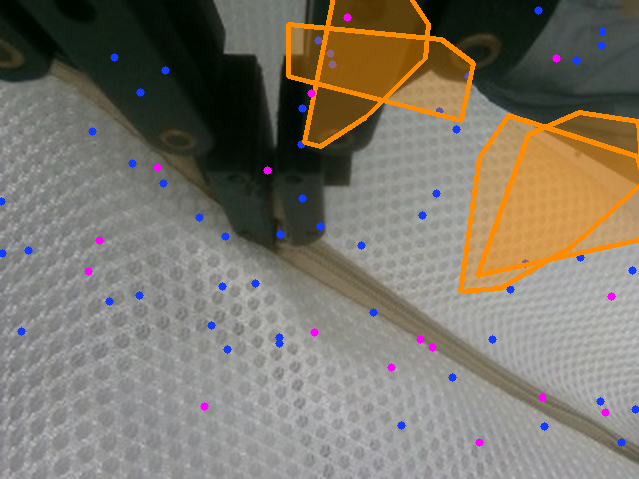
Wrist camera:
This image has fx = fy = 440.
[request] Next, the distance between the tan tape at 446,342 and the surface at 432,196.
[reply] Straight line: 0.038 metres.
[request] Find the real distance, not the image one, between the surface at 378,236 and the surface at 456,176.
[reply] About 0.026 metres.
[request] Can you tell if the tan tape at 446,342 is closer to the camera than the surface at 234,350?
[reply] nope
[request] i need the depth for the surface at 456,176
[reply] I'd estimate 0.110 metres.
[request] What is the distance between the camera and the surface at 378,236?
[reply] Roughly 0.104 metres.
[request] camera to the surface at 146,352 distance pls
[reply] Roughly 0.095 metres from the viewpoint.
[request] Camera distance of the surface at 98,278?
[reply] Looks like 0.089 metres.
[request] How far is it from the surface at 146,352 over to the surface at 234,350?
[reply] Best guess: 0.022 metres.
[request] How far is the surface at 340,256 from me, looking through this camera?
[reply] 0.102 metres.
